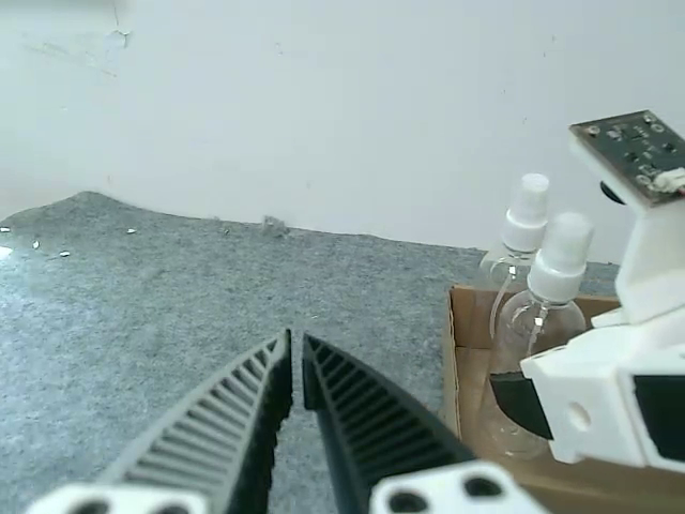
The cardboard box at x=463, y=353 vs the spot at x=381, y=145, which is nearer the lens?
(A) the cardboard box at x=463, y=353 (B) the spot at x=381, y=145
(A)
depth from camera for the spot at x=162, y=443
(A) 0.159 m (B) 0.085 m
(B)
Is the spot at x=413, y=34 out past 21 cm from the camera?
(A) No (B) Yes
(B)
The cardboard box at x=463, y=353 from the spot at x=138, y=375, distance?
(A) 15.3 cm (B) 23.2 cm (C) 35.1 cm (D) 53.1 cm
(B)
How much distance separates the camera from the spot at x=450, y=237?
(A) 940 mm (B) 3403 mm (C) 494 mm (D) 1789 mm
(C)
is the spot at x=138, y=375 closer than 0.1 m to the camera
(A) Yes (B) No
(B)
